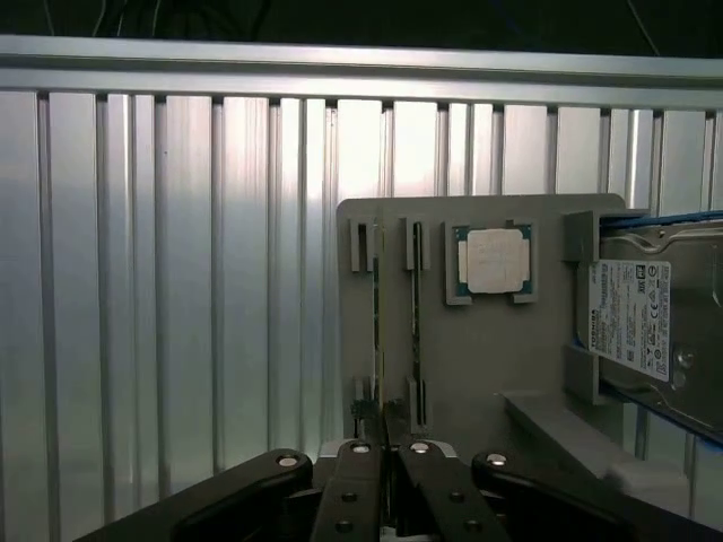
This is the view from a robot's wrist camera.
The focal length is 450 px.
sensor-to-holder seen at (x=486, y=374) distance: 316 mm.
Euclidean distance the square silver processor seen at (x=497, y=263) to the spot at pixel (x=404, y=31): 991 mm.
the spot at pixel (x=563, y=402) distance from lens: 319 mm.
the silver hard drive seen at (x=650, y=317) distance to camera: 234 mm.
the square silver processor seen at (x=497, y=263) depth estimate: 300 mm.
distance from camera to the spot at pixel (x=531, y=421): 276 mm.
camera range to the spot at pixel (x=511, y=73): 315 mm.
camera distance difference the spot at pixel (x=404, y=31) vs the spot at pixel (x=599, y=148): 770 mm.
